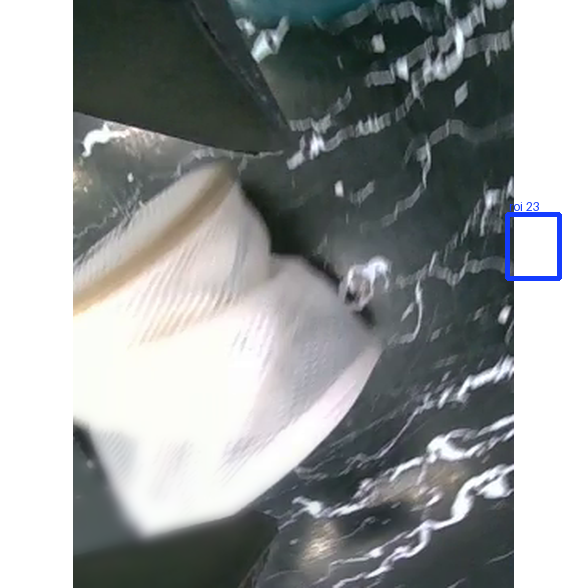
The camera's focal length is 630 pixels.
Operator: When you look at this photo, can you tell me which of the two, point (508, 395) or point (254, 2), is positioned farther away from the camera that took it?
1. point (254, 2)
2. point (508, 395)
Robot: 2
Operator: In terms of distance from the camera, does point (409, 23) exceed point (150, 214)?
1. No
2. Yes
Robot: 2
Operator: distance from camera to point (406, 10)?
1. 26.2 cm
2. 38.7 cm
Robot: 2
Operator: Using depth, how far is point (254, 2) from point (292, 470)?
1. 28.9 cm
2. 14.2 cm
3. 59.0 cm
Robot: 1
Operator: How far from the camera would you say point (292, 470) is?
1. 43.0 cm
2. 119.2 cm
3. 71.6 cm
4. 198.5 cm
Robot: 1
